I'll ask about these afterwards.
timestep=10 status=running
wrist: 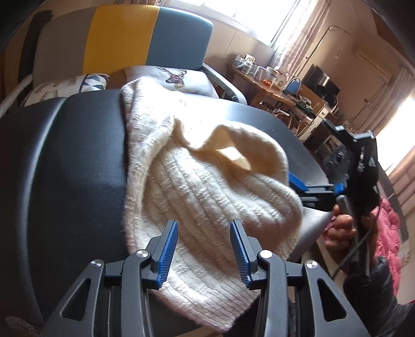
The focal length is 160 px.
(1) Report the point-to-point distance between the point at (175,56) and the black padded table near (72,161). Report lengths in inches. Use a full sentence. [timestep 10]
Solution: The point at (175,56) and the black padded table near (72,161) sit about 35.8 inches from each other.
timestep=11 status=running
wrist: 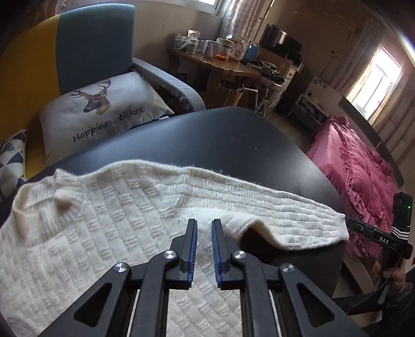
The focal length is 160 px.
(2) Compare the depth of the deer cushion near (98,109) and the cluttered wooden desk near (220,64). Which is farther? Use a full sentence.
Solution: Depth comparison of the deer cushion near (98,109) and the cluttered wooden desk near (220,64): the farther is the cluttered wooden desk.
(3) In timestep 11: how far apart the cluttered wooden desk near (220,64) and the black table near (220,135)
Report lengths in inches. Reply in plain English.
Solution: Straight-line distance, the cluttered wooden desk near (220,64) to the black table near (220,135): 28.8 inches.
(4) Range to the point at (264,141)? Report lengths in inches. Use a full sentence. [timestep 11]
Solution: The distance from the camera to the point at (264,141) is 16.6 inches.
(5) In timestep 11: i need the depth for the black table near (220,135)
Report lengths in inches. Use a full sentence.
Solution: Along the camera's viewing axis, the black table near (220,135) is 14.7 inches out.
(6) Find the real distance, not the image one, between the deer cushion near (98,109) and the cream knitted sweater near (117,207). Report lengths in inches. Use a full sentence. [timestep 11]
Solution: From the deer cushion near (98,109) to the cream knitted sweater near (117,207) it is 17.7 inches.
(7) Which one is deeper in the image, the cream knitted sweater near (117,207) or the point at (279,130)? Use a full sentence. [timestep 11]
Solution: Between the cream knitted sweater near (117,207) and the point at (279,130), the one that lies farther from the camera is the point at (279,130).
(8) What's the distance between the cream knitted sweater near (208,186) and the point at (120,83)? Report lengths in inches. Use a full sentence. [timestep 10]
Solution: Measured point to point, the cream knitted sweater near (208,186) and the point at (120,83) are 36.1 inches apart.
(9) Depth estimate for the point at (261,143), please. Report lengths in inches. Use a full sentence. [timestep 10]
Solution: The photo places the point at (261,143) at a depth of 8.5 inches.
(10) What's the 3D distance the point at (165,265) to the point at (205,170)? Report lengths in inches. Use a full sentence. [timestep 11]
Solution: The distance from the point at (165,265) to the point at (205,170) is 8.6 inches.
